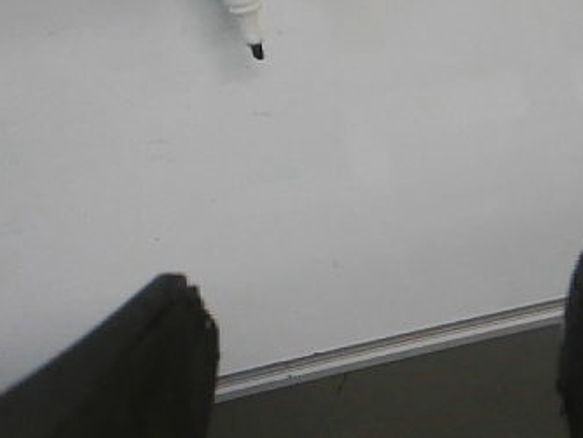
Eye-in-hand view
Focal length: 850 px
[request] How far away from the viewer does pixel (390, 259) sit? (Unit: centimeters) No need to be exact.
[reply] About 44 cm from the camera.
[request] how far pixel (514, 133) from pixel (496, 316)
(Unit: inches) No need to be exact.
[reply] 5 in or so.
